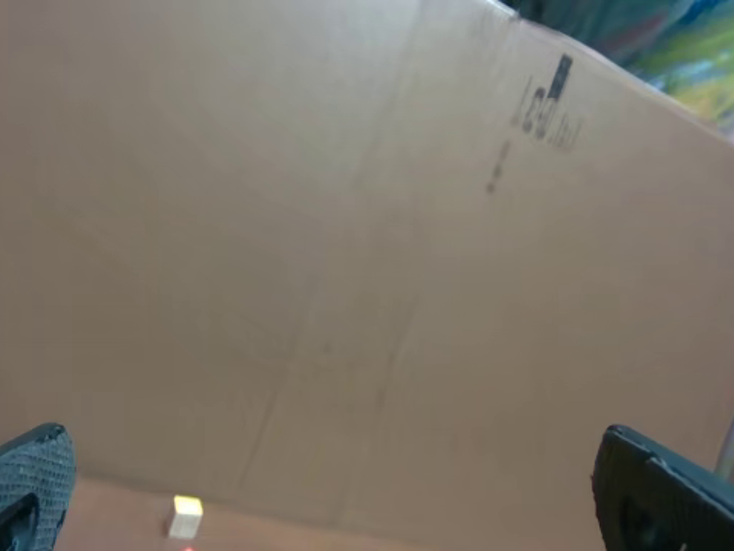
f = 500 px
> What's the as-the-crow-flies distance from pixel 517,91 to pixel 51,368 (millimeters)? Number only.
710
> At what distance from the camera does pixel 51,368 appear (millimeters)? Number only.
555
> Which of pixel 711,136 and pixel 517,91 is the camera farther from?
pixel 711,136
